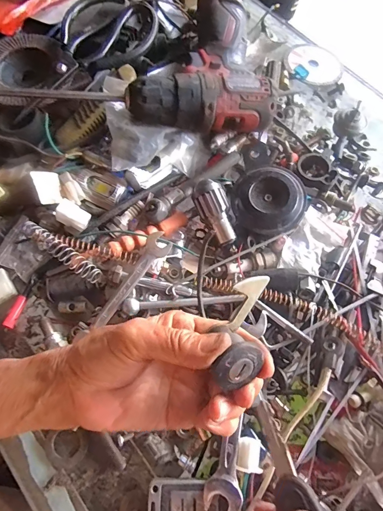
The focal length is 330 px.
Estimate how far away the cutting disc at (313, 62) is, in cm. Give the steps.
Endpoints: (287, 52), (340, 78)
Real size ~ 7.5 cm
Size in the image = sqrt((340 - 287)**2 + (78 - 52)**2) = 59 px
Depth = focal length * real size / size in the image = 330 * 7.5 / 59 = 41.9 cm
